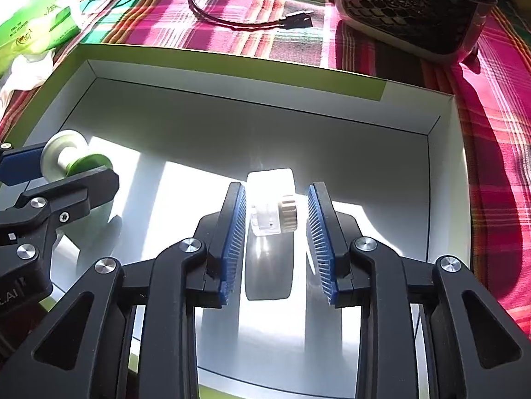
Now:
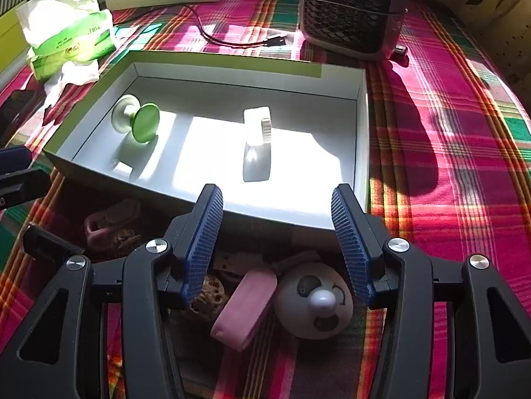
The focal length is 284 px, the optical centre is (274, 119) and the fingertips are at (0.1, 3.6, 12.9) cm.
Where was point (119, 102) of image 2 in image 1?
[52, 141]
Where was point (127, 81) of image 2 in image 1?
[80, 88]
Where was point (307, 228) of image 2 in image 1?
out of view
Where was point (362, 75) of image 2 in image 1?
[449, 105]
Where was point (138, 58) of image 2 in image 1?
[94, 55]
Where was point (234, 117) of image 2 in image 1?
[233, 163]
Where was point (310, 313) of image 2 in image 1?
out of view
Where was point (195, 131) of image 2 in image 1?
[167, 186]
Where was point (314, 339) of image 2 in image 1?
out of view
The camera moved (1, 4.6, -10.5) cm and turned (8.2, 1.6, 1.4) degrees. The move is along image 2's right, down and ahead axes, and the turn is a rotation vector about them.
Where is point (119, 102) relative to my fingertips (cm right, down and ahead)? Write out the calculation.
Same point in image 1: (52, 141)
Lens distortion: too large to triangulate
Depth ≈ 21.0 cm
Right of the camera ≈ -12.9 cm
Down from the camera ≈ -1.4 cm
From the fingertips = (right, down, depth) − fingertips = (-12.9, -1.4, 21.0) − (0.1, 3.6, 12.9) = (-13.0, -5.0, 8.1) cm
Between the fingers? no
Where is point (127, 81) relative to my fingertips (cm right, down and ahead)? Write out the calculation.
Same point in image 1: (80, 88)
Lens distortion: too large to triangulate
Depth ≈ 27.4 cm
Right of the camera ≈ -15.8 cm
Down from the camera ≈ -4.0 cm
From the fingertips = (right, down, depth) − fingertips = (-15.8, -4.0, 27.4) − (0.1, 3.6, 12.9) = (-15.9, -7.6, 14.5) cm
Between the fingers? no
